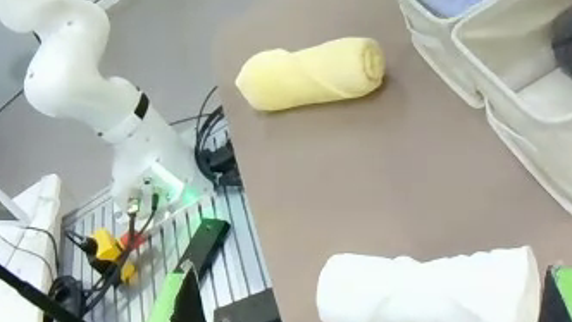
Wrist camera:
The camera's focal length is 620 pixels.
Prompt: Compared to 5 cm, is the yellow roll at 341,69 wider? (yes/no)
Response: yes

